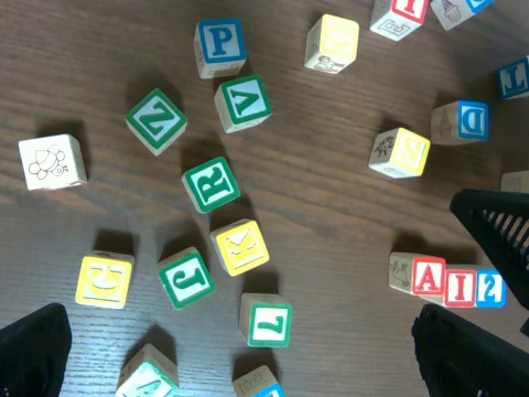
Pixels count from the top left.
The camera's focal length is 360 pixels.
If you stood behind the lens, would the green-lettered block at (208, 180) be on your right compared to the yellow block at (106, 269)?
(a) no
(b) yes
b
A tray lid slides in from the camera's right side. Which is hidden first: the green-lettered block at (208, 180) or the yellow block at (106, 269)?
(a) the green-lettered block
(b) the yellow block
a
